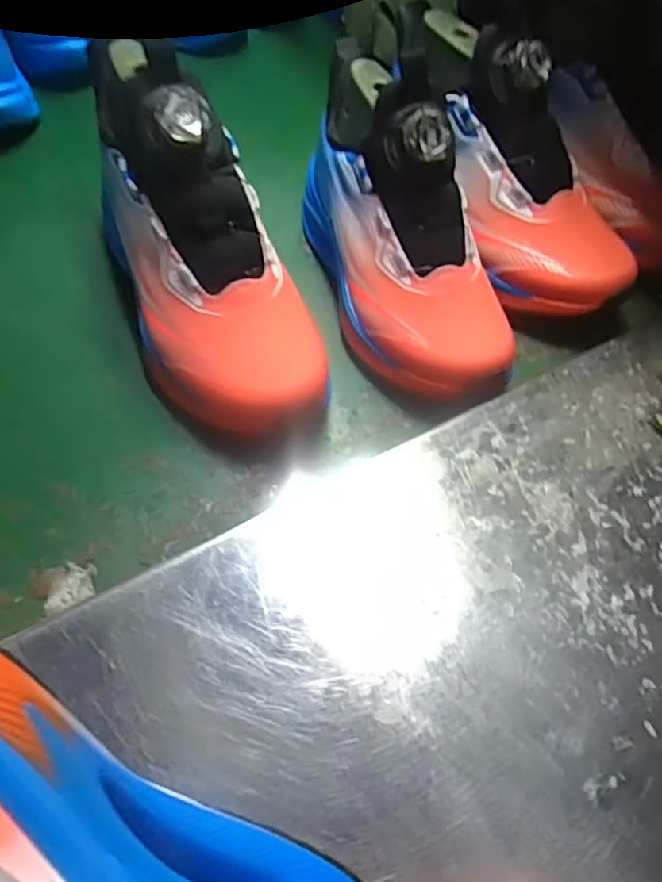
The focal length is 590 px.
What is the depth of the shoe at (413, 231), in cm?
37.9
